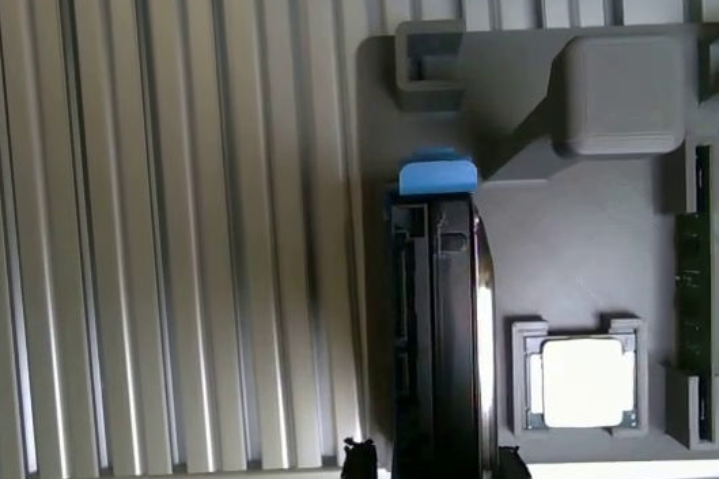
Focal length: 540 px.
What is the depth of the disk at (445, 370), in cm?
12.5
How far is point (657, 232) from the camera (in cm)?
26.2
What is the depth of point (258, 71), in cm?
27.1
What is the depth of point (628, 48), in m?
0.12
